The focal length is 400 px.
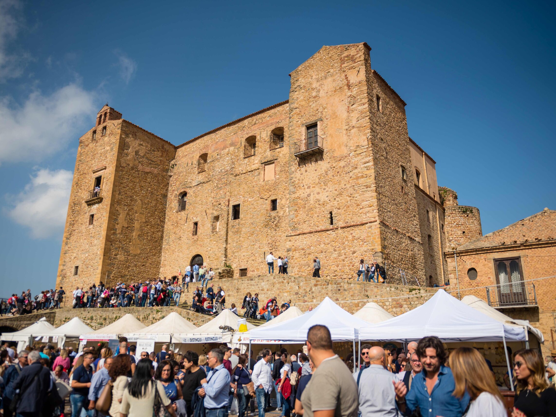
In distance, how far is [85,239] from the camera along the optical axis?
25654 mm

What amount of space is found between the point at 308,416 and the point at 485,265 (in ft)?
55.7

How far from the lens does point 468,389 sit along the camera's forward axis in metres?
2.93

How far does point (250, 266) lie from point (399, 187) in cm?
909

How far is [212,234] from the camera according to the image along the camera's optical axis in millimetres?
25067

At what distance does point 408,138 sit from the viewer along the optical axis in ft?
74.7

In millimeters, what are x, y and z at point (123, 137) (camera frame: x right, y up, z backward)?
(-10333, 4768, -26582)

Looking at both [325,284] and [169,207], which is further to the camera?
[169,207]

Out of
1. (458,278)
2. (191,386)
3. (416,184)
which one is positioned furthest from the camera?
(416,184)

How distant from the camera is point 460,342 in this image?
1071 cm

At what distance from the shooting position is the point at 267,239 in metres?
22.5

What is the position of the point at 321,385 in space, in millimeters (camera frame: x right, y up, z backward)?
(292, -1202, -2755)

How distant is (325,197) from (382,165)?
3.05 meters

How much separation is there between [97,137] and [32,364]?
1025 inches

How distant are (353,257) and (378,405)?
14.4m

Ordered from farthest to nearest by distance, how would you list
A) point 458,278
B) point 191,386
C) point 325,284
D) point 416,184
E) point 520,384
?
point 416,184, point 458,278, point 325,284, point 191,386, point 520,384

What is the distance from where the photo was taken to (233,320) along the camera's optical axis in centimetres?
1166

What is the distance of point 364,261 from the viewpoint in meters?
17.1

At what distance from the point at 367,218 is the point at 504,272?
19.4ft

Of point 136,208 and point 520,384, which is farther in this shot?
point 136,208

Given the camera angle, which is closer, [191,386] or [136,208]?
[191,386]

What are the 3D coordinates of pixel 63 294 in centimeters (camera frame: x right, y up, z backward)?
(-1291, -519, -2386)

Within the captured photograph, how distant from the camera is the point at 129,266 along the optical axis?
25469 millimetres
